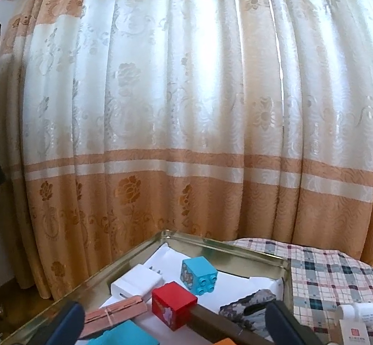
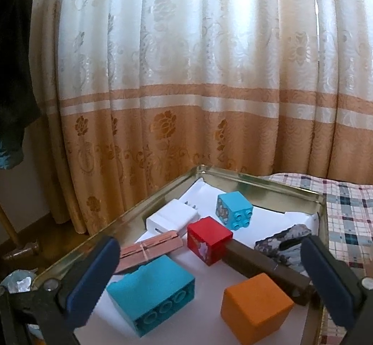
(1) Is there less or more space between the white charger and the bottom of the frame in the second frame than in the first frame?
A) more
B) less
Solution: A) more
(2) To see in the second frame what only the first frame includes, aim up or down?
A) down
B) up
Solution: B) up
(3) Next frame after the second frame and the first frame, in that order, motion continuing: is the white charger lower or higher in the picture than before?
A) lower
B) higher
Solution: A) lower
